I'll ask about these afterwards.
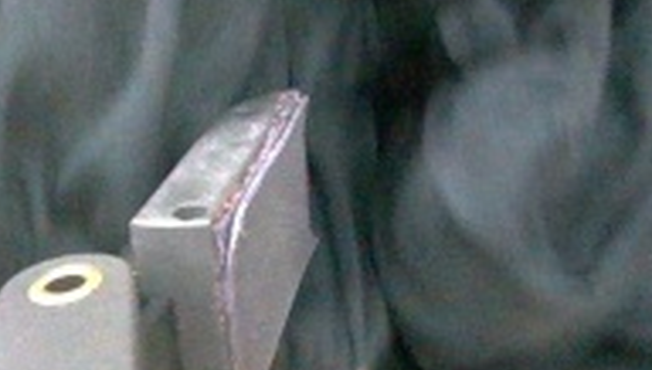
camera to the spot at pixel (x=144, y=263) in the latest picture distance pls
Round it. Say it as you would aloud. Three inches.
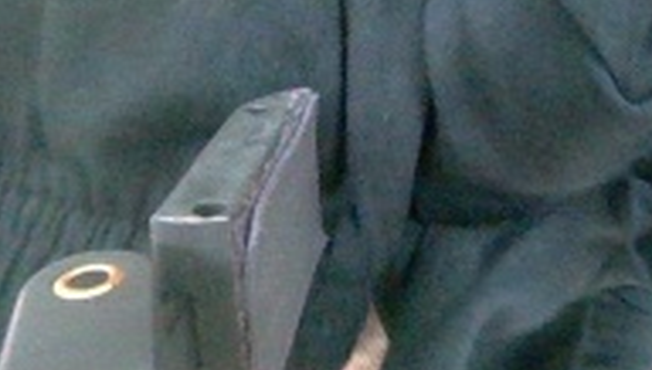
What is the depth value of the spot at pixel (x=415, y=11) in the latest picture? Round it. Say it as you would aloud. Four inches.
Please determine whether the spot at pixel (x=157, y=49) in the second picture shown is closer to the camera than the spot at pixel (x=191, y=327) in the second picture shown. No.
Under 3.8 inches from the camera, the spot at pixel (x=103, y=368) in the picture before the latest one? Yes.
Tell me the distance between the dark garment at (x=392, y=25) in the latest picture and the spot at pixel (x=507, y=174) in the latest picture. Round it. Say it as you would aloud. One inch.
